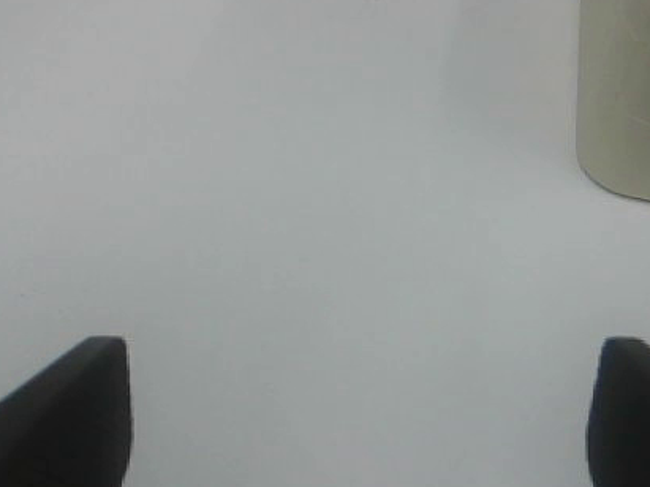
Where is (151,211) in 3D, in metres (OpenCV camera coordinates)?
(-0.094, -0.018, 0.432)

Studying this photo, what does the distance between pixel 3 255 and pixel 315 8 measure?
262 mm

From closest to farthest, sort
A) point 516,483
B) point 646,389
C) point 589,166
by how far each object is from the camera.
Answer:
point 646,389 < point 516,483 < point 589,166

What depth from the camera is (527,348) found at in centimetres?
39.6

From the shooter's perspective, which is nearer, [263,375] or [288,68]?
[263,375]

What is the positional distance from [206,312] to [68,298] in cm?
6.7

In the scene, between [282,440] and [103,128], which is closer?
[282,440]

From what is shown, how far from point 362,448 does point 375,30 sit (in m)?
0.291

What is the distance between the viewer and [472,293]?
1.355 feet

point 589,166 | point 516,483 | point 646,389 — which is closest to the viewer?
point 646,389

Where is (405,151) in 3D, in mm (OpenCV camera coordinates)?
(48, -55, 469)

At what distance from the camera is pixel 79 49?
0.503 metres

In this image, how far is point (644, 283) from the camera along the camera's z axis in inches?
16.64

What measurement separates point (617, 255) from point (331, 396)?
180 mm

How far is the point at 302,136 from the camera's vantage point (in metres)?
0.471

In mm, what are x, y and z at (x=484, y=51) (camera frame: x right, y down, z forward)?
(108, -130, 526)

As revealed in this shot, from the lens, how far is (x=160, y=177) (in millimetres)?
446

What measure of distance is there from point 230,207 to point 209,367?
95 mm

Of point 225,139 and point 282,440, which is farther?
point 225,139

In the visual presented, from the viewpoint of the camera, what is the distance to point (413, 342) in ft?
1.295

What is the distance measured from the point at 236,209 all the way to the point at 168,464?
141 mm

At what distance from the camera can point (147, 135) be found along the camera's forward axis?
1.524 ft

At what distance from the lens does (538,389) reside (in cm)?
38.4
